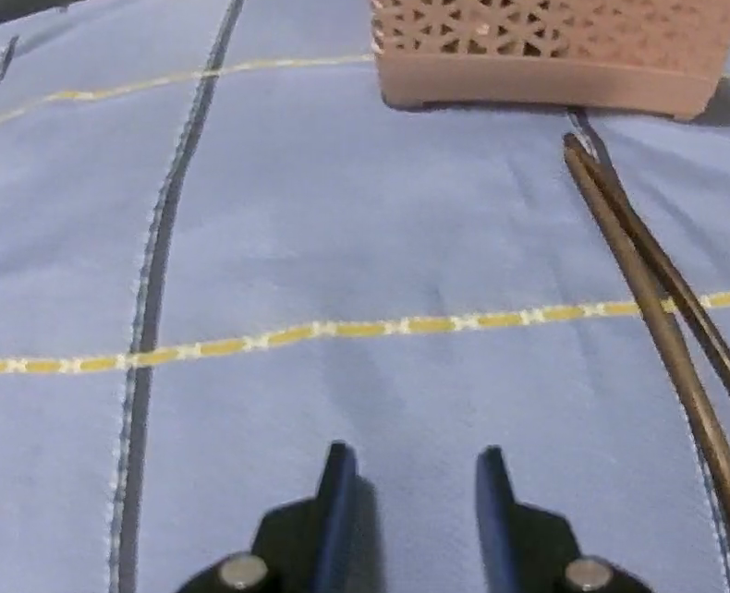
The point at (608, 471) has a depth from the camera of 136 mm.
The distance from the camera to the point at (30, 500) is 135 mm.
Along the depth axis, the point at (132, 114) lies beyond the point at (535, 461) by 99 mm.
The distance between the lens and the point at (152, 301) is 173 mm.
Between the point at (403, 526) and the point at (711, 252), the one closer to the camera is the point at (403, 526).
